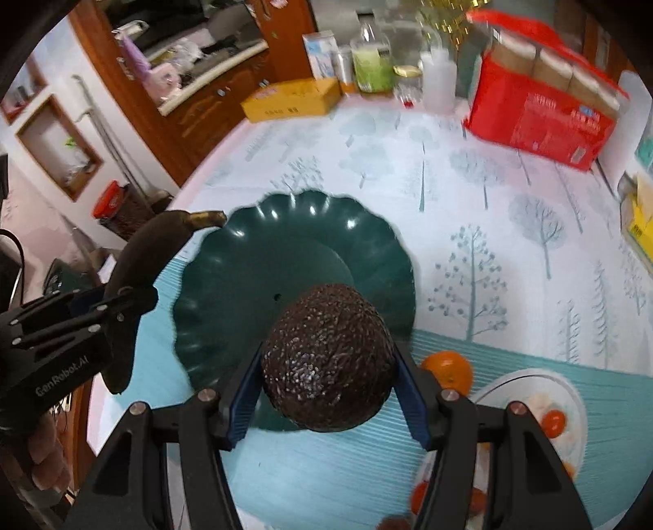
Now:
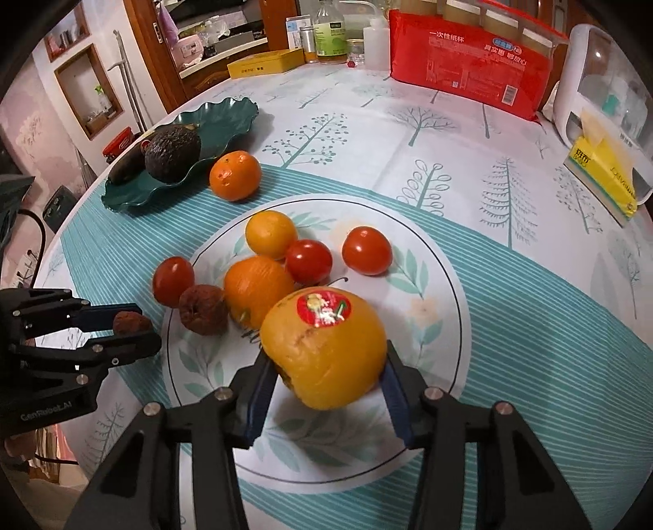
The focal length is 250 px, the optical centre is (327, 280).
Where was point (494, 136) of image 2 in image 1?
[583, 227]
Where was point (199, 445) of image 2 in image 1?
on the gripper
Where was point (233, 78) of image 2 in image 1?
[254, 121]
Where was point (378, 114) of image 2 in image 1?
[509, 225]
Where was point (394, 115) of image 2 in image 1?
[519, 223]
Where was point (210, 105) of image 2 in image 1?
[283, 198]
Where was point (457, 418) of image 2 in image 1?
on the gripper
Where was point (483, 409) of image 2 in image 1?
on the gripper
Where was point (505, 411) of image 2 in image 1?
on the gripper
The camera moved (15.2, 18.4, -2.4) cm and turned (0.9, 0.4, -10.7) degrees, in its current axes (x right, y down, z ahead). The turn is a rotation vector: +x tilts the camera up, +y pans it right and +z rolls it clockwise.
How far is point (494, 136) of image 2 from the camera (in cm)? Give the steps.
In image 1: (583, 227)
Lens distortion: too large to triangulate
Estimated depth ≈ 23.0 cm
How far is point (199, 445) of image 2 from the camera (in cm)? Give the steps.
In image 1: it moves with the camera, so can't triangulate
Estimated depth ≈ 5.2 cm
